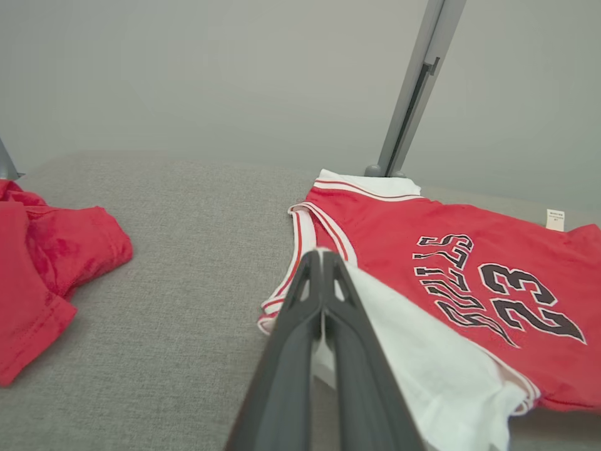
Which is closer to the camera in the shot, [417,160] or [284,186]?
[284,186]

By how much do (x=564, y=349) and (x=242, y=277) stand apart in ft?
0.983

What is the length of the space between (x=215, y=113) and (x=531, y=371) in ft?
2.460

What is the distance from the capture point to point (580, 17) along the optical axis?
1.776ft

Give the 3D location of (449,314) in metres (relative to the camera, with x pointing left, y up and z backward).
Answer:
(-0.137, -0.082, -0.266)

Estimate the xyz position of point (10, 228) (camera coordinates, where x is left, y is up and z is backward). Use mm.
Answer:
(218, -3, -241)

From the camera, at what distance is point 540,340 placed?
25.1 centimetres

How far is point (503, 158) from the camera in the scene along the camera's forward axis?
0.738 m

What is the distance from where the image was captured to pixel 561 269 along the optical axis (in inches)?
13.41

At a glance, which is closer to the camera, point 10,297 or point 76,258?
point 10,297

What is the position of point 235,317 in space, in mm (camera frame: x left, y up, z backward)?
(54, -77, -255)

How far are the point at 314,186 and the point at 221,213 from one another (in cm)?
13.0

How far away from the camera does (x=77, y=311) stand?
24.9cm

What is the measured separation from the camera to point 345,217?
0.371 metres

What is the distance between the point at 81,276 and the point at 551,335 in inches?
16.18

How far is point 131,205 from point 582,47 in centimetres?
86.9

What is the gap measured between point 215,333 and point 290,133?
0.603 metres

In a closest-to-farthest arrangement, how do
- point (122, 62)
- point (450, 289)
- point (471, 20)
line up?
point (450, 289)
point (471, 20)
point (122, 62)

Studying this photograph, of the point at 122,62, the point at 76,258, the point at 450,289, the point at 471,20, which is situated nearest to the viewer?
the point at 76,258

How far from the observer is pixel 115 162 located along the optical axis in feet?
1.466

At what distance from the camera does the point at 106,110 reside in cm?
75.8

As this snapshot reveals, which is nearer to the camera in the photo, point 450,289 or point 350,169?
point 450,289

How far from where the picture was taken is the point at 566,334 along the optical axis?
258 millimetres
